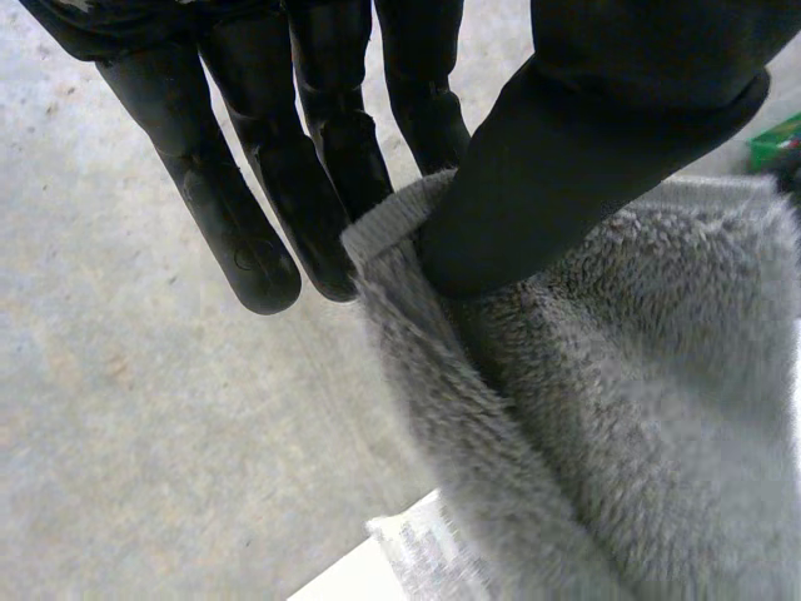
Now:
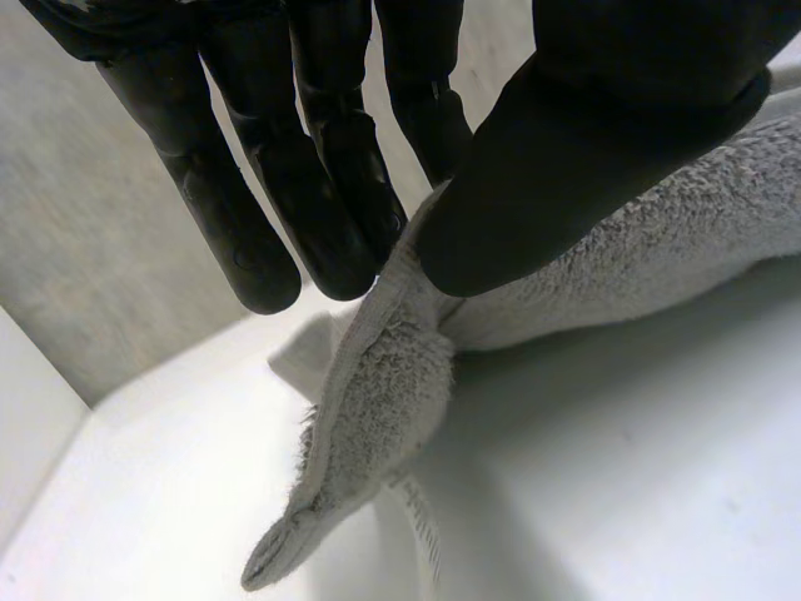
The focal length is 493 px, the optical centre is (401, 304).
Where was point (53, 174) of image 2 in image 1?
[17, 547]
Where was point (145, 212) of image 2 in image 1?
[104, 570]
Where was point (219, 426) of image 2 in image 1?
out of view
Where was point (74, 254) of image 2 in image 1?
out of view
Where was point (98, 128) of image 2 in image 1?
[71, 496]
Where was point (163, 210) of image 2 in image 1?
[122, 565]
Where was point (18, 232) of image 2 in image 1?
out of view
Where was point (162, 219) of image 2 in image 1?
[119, 575]
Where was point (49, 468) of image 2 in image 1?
out of view
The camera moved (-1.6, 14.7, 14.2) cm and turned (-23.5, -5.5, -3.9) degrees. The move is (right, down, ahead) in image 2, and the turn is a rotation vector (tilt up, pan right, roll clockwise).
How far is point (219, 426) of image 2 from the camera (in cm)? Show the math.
In image 1: out of view, so can't triangulate
Depth ≈ 41.9 cm
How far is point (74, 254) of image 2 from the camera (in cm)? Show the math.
In image 1: out of view, so can't triangulate
Depth ≈ 58.8 cm
